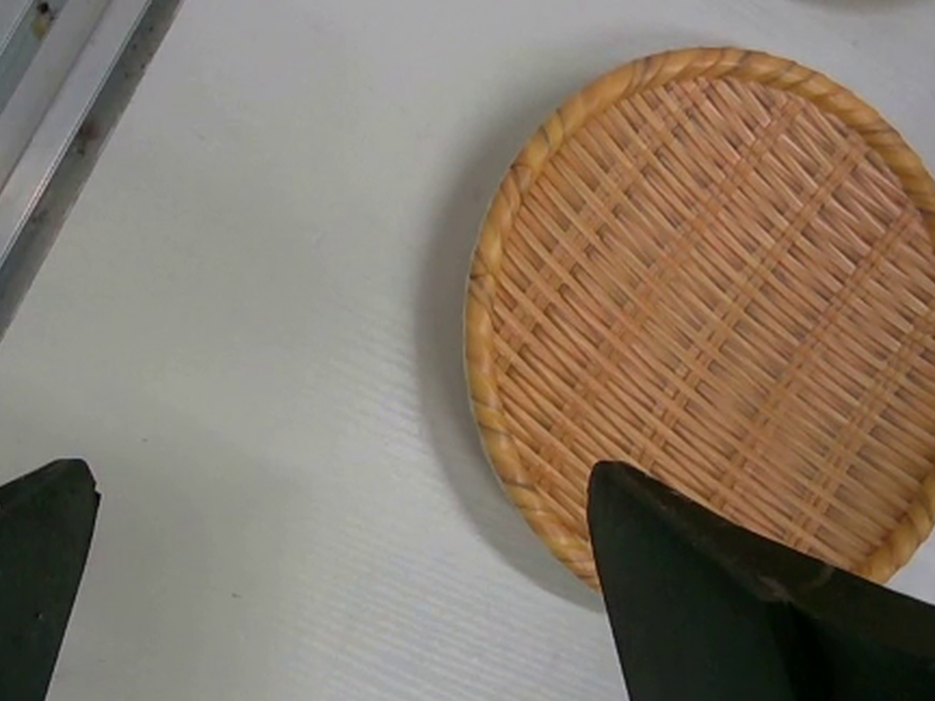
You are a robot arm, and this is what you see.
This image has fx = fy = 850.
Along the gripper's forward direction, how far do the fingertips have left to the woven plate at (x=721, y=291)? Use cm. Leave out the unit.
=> 10.5
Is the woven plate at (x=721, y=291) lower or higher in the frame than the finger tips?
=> higher
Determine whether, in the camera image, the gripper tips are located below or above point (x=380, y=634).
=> above
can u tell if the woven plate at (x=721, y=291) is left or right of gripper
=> right
